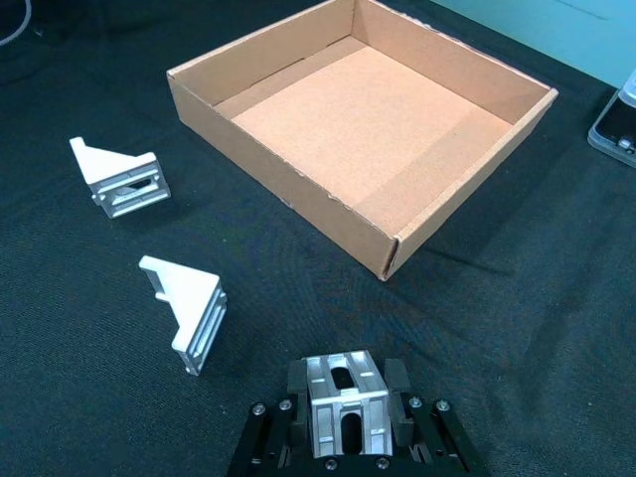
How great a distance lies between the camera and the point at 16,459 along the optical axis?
169 mm

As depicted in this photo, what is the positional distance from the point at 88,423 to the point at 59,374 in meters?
0.030

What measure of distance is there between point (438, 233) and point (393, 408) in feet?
0.470

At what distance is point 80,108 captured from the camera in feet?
0.979

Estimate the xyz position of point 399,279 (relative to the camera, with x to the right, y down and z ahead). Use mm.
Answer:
(49, 24, 232)

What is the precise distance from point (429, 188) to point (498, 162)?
0.175 ft

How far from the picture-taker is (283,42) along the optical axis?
1.065ft

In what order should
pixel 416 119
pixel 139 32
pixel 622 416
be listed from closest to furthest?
pixel 622 416, pixel 416 119, pixel 139 32

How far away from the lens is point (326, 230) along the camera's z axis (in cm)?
24.1

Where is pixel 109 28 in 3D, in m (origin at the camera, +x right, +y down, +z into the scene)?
(-0.195, -0.198, 0.364)

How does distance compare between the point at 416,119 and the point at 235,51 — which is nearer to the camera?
the point at 235,51

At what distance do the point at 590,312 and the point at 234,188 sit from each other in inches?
9.21

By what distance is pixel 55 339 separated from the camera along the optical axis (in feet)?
0.650

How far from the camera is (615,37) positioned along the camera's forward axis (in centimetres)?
56.7

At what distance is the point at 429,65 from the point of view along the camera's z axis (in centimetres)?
34.6

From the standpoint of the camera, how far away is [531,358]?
8.32 inches

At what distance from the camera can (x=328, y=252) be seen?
23.9cm

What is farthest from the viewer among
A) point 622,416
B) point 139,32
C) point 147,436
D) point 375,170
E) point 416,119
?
point 139,32

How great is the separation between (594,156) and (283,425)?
1.064 feet

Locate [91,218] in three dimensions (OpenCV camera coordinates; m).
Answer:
(-0.140, -0.013, 0.242)

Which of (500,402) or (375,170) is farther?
(375,170)

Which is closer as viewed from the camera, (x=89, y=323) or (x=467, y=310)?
(x=89, y=323)

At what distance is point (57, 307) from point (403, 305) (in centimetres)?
18.9
